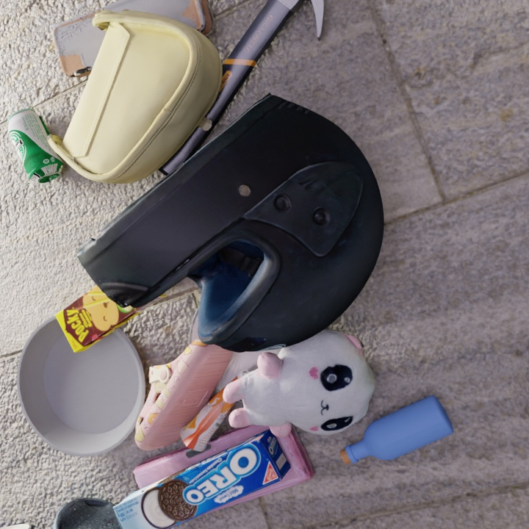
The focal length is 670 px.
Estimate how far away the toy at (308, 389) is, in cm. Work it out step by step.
Opposite edges: (228, 421), (372, 371)
Actual span across the line of sight ≈ 17.8 cm
Apparent span = √((372 - 228)² + (421 - 371)²) = 152 px
Distance = focal length × actual span / apparent span = 670 × 17.8 / 152 = 78.5 cm
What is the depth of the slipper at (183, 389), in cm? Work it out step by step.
Opposite edges: (200, 342), (145, 450)
Actual span across the line of sight ≈ 15.7 cm
Apparent span = √((200 - 145)² + (450 - 342)²) = 121 px
Distance = focal length × actual span / apparent span = 670 × 15.7 / 121 = 86.9 cm
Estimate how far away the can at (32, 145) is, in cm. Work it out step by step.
Opposite edges: (17, 111), (50, 181)
Actual span across the line of sight ≈ 11.1 cm
Apparent span = √((50 - 17)² + (181 - 111)²) = 77 px
Distance = focal length × actual span / apparent span = 670 × 11.1 / 77 = 96.6 cm
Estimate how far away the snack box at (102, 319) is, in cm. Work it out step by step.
Opposite edges: (73, 351), (138, 308)
Actual span across the line of sight ≈ 10.4 cm
Apparent span = √((138 - 73)² + (351 - 308)²) = 78 px
Distance = focal length × actual span / apparent span = 670 × 10.4 / 78 = 89.3 cm
